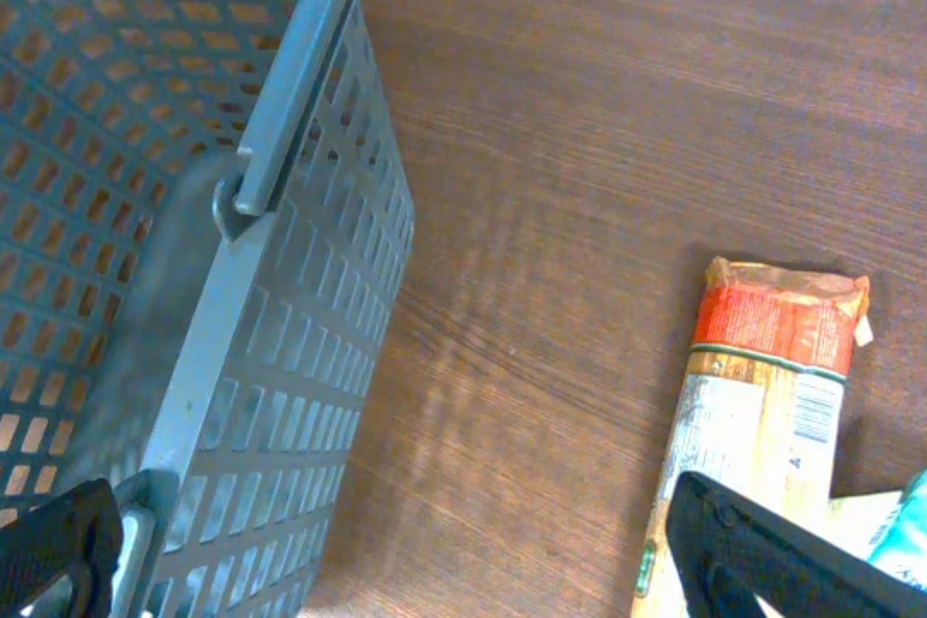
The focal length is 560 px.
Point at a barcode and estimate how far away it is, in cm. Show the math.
Pixel: (817, 393)
Edges: (808, 438), (822, 378)
Size in the image = sqrt((822 - 808)^2 + (438 - 378)^2) = 62 px
Physical size: about 3.7 cm
Distance = focal length * physical size / size in the image = 560 * 3.7 / 62 = 33.4 cm
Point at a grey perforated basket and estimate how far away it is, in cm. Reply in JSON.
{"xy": [90, 136], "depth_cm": 40.1}
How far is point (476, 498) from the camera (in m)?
0.395
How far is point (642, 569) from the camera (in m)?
0.339
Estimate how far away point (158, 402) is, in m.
0.448
